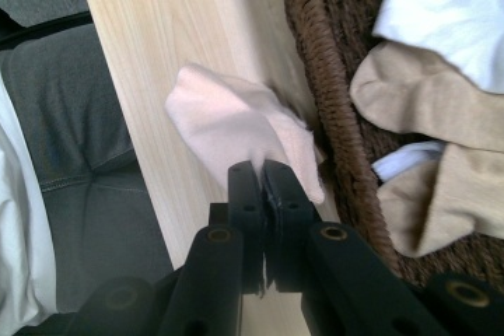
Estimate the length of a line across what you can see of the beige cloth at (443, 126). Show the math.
Actual size ≈ 12.8 cm
Opposite edges: (432, 52), (461, 237)
Size in the image = √((461 − 432)² + (237 − 52)²) = 187 px
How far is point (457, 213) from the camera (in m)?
0.193
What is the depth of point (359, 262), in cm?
6.1
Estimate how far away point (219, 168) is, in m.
0.141
